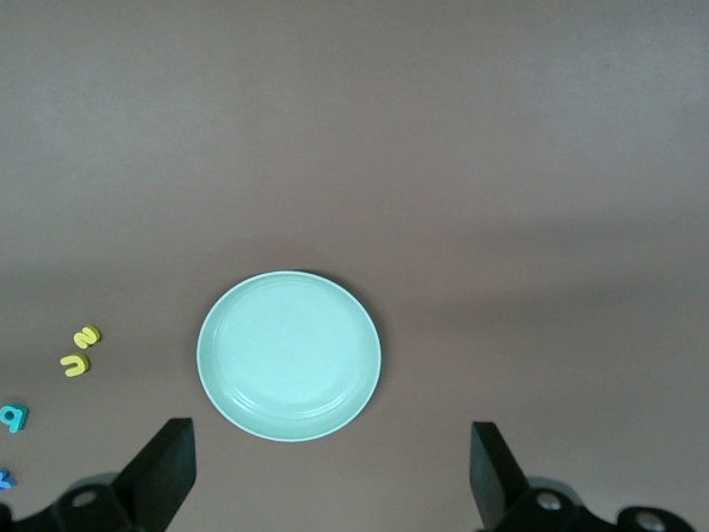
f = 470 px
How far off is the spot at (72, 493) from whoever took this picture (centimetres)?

10.8 cm

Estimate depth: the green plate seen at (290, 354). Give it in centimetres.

53.4 cm

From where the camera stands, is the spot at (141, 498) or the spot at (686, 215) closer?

the spot at (141, 498)

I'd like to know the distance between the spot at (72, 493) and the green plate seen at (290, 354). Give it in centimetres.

42.9 cm

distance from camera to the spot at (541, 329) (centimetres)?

53.0 cm

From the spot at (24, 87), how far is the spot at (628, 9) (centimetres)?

60.8 cm

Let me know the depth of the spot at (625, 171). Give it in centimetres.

48.9 cm

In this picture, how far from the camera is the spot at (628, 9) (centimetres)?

45.3 cm

